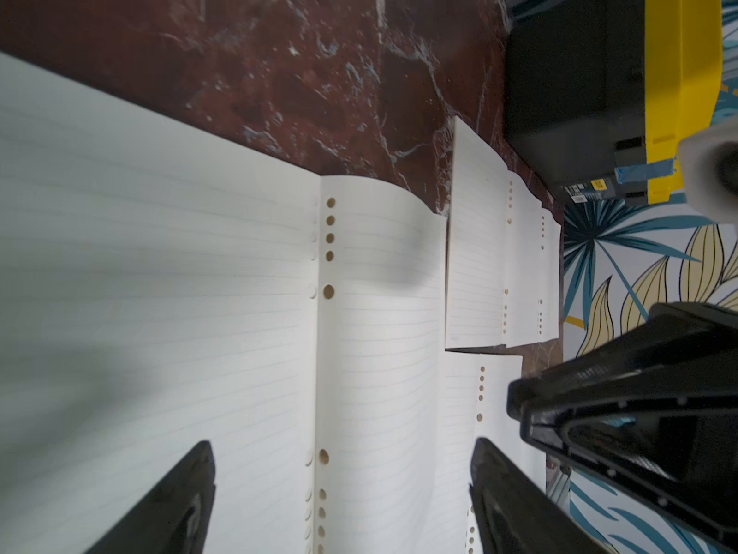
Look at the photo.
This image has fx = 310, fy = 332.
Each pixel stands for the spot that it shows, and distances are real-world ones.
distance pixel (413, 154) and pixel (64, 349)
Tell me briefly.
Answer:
approx 9.4 in
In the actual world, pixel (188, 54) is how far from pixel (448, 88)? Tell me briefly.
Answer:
9.7 in
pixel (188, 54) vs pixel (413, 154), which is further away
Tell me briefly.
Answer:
Pixel (413, 154), I'd say.
